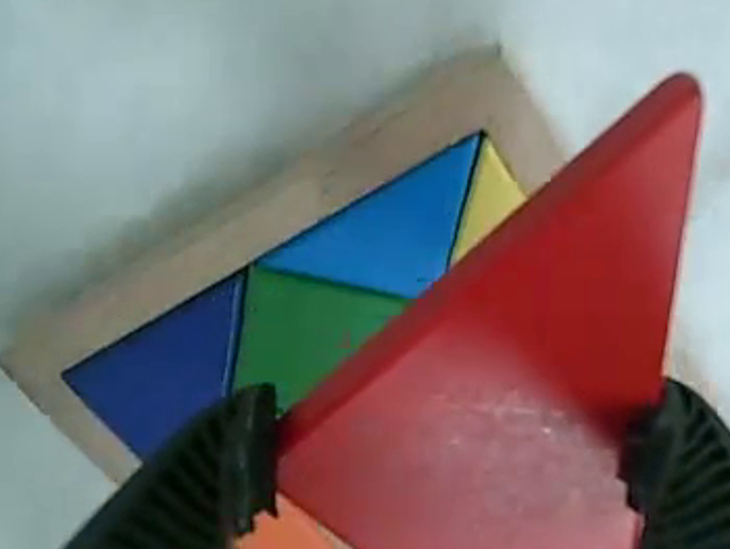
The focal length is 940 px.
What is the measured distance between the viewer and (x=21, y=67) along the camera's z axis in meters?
0.174

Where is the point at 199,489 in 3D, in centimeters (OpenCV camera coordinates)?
(-1.8, 2.4, 10.7)

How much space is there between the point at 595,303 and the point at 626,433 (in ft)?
0.073

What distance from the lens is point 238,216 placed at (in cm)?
17.7

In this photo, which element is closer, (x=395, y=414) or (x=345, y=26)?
(x=395, y=414)

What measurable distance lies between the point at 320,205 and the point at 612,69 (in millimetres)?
57

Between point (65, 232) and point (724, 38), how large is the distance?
127mm

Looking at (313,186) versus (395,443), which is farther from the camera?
(313,186)

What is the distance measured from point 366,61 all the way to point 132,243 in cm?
6.0

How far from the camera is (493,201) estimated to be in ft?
0.543

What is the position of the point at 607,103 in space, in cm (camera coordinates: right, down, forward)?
(4.3, -3.0, 16.2)

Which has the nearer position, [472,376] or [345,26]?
[472,376]

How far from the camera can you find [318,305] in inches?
7.05

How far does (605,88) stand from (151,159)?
0.084 metres

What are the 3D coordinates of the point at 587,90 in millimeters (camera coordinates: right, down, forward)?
(39, -32, 162)

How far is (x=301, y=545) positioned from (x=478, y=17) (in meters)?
0.123

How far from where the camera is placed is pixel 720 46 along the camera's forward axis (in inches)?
6.10

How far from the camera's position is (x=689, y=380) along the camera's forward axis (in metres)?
0.187

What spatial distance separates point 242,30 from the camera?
0.165 metres

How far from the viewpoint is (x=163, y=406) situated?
19.6 cm

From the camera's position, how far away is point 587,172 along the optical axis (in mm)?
110
